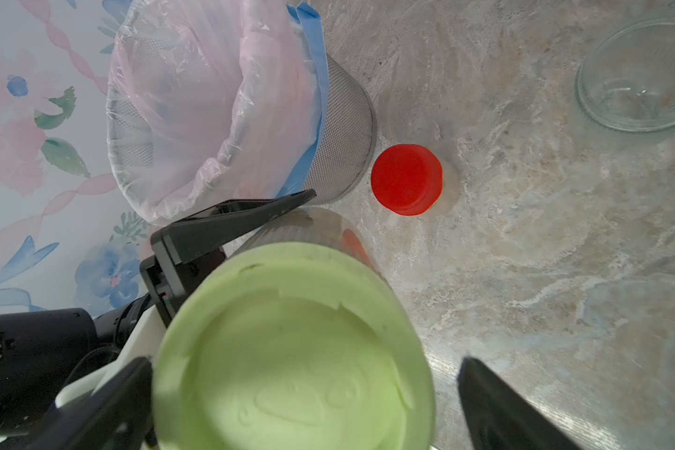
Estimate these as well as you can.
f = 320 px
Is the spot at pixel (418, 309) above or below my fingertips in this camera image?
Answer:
In the camera image, the spot at pixel (418, 309) is above the fingertips.
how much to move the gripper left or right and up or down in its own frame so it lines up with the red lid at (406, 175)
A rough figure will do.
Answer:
It's 0.10m right and 0.04m down in the gripper's frame.
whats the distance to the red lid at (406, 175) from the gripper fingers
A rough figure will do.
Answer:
About 0.26m straight-line.
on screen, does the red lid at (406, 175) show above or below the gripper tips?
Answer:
The red lid at (406, 175) appears above the gripper tips in the photo.
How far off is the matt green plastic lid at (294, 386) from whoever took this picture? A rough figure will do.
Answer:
Around 0.09m.
